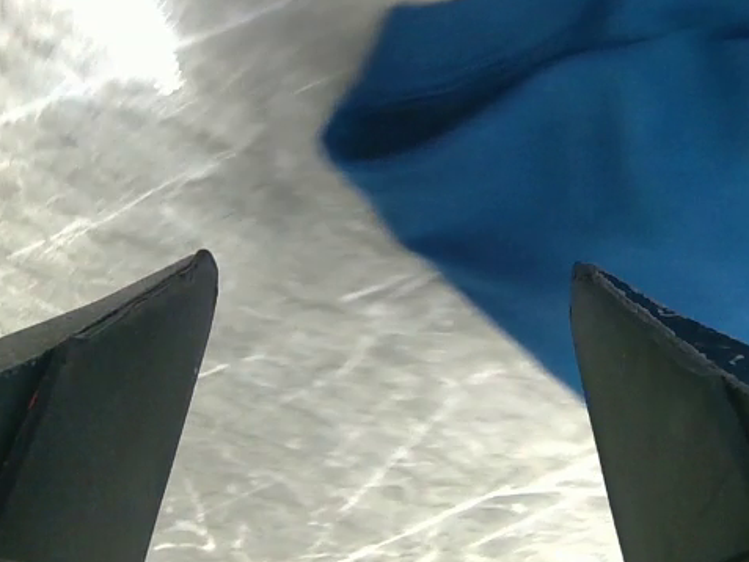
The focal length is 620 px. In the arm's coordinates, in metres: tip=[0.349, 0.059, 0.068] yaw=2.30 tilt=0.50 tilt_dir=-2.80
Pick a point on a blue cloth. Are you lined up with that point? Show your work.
Blue cloth: at (674, 102)
Going straight down, the gripper lands at: (367, 197)
Error right in the image: about 0.095 m
Error up in the image: about 0.028 m
Image right, in the arm's axes = (cos(yaw), sin(yaw)) = (cos(2.30), sin(2.30)) = (-0.666, 0.746)
Image up, in the arm's axes = (-sin(yaw), cos(yaw)) = (-0.746, -0.666)
Move = error right * image right + error up * image up = 0.095 * (-0.666, 0.746) + 0.028 * (-0.746, -0.666) = (-0.084, 0.052) m
Target = tip + move = (0.349, 0.059) + (-0.084, 0.052) = (0.265, 0.111) m
Distance to move = sqrt((-0.084)^2 + 0.052^2) = 0.099 m
Lined up (within 0.02 m)? 0.099 >= 0.02, so no
